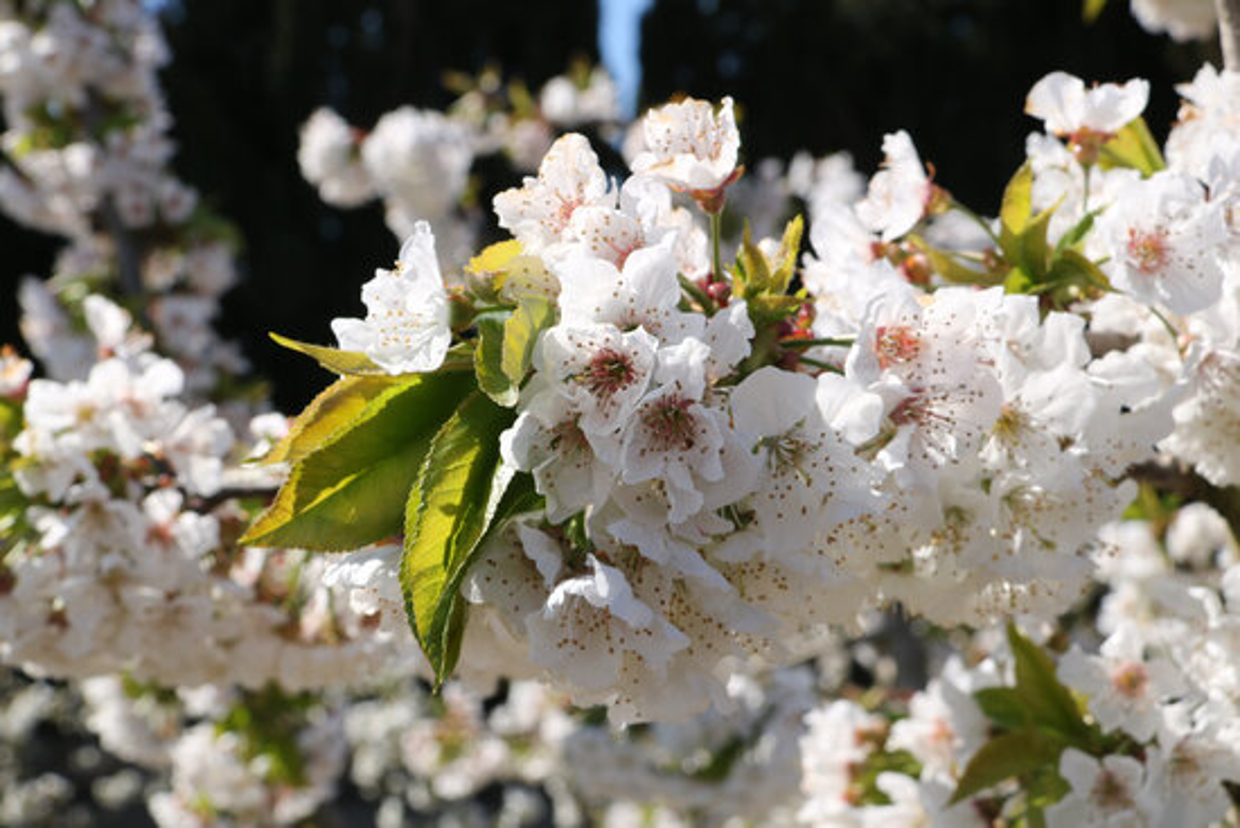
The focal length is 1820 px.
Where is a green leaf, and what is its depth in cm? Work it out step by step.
Location: (452, 522)
Edge pixels: (438, 682), (479, 393)
Apparent size = √((479 - 438)² + (682 - 393)²) = 292 px
True size ≈ 5.6 cm
Depth = focal length × true size / apparent size = 1820 × 5.6 / 292 = 34.9 cm
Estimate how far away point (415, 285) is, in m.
0.360
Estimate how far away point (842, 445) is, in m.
0.353
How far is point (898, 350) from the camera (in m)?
0.368
